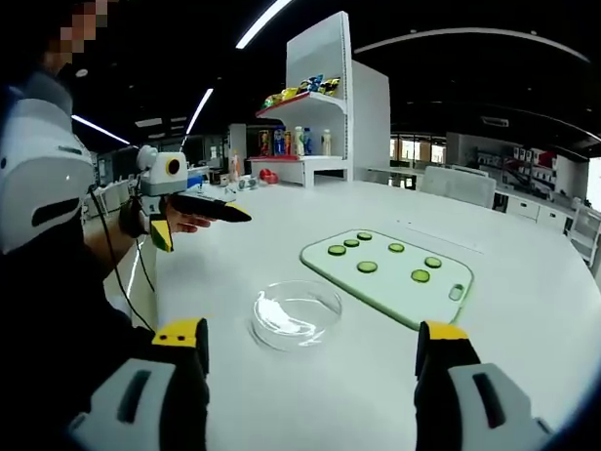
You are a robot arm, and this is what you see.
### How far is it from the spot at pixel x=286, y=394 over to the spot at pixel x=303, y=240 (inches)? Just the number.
13.0

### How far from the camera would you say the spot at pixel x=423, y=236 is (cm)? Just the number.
43.0

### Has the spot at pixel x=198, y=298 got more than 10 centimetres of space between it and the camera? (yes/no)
yes

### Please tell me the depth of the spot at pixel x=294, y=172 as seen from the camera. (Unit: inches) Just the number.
45.0

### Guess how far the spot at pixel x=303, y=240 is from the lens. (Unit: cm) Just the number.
44.1

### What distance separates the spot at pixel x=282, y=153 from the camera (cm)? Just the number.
129.6

